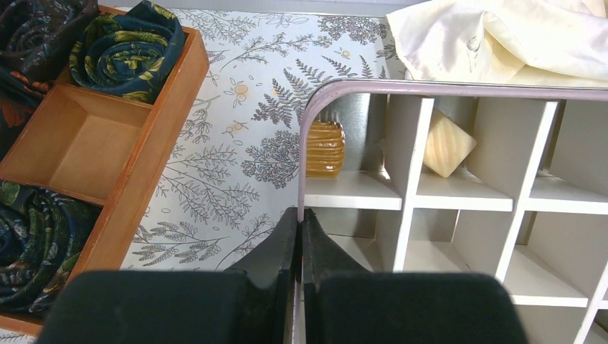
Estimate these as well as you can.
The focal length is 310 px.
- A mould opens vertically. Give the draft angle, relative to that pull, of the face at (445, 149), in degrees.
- 56 degrees
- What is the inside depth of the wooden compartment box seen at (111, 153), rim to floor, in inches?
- 1.8 inches
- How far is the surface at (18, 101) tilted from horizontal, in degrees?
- 68 degrees
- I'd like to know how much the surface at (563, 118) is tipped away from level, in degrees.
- 89 degrees
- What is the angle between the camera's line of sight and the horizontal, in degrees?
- 68 degrees
